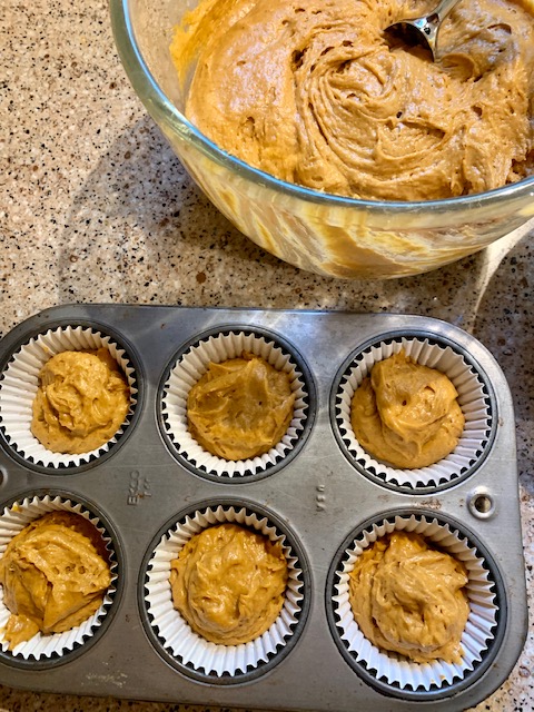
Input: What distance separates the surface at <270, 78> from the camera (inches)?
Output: 13.0 inches
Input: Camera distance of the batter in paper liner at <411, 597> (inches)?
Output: 13.6 inches
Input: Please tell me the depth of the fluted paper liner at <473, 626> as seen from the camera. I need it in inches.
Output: 13.9 inches
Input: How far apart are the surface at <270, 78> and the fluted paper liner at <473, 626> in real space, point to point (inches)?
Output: 8.6 inches
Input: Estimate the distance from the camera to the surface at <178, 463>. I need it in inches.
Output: 14.5 inches
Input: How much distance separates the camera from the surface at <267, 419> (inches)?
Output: 14.5 inches
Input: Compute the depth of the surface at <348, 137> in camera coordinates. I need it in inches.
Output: 13.0 inches
